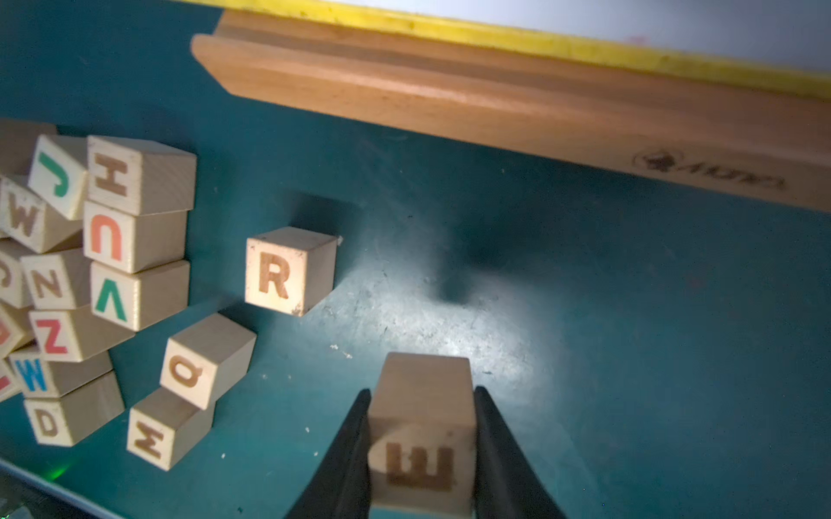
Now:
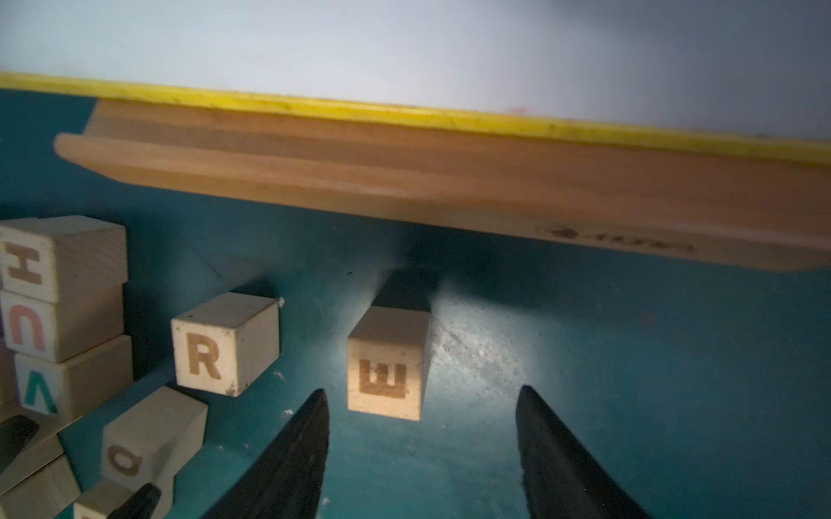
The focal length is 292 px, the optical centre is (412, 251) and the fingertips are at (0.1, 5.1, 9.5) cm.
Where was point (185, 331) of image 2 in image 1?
[259, 250]
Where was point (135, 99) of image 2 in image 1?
[262, 11]
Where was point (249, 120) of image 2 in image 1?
[369, 37]
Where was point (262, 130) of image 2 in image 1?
[382, 47]
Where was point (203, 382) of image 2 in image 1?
[270, 301]
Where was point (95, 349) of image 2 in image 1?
[162, 268]
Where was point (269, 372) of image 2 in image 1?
[320, 307]
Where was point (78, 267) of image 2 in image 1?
[157, 185]
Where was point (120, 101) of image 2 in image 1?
[246, 13]
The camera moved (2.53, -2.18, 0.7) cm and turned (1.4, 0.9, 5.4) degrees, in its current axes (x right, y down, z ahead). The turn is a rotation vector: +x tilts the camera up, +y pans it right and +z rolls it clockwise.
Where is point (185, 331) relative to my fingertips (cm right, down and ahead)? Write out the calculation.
Same point in image 1: (259, 250)
Lens distortion: small
Corrected for the turn = (259, 250) rotated by (-1.4, -0.9, -5.4) degrees = (254, 272)
Shift in x = 254 - 185 = 69 px
Pixels from centre = 254 - 412 = -158 px
Depth = (focal length · move right - pixels from centre · move ahead) / shift = (292 · 2.53 - (-158) · 0.7) / 69 = (738.76 - (-110.6)) / 69 = 849.36 / 69 = 12.3 cm
Right of the camera ≈ -9.6 cm
Down from the camera ≈ 3.2 cm
Offset = (right, down, depth) - fingertips = (-9.6, 3.2, 12.3) - (0.1, 5.1, 9.5) = (-9.7, -1.9, 2.8) cm
Between the fingers? no
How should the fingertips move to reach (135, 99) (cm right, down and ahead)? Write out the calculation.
Same point in image 1: (262, 11)
Lens distortion: small
Corrected for the turn = (262, 11) rotated by (-1.4, -0.9, -5.4) degrees = (238, 36)
Shift in x = 238 - 135 = 103 px
Pixels from centre = 238 - 412 = -174 px
Depth = (focal length · move right - pixels from centre · move ahead) / shift = (292 · 2.53 - (-174) · 0.7) / 103 = (738.76 - (-121.8)) / 103 = 860.56 / 103 = 8.4 cm
Right of the camera ≈ -8.0 cm
Down from the camera ≈ -4.1 cm
Offset = (right, down, depth) - fingertips = (-8.0, -4.1, 8.4) - (0.1, 5.1, 9.5) = (-8.1, -9.2, -1.1) cm
Between the fingers? no
